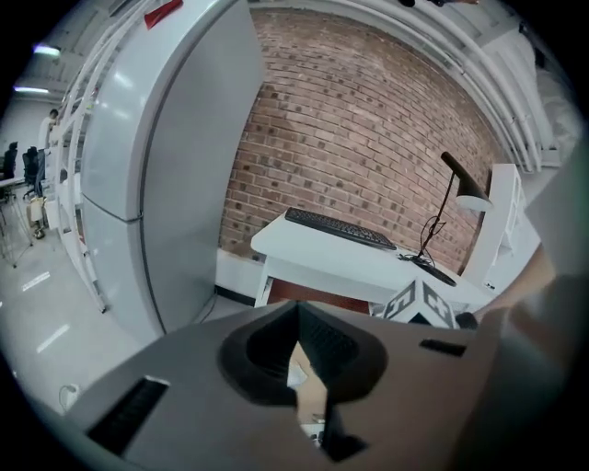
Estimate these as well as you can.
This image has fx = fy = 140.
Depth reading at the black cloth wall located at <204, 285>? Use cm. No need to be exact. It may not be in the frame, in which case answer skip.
skip
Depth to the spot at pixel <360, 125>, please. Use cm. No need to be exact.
63 centimetres
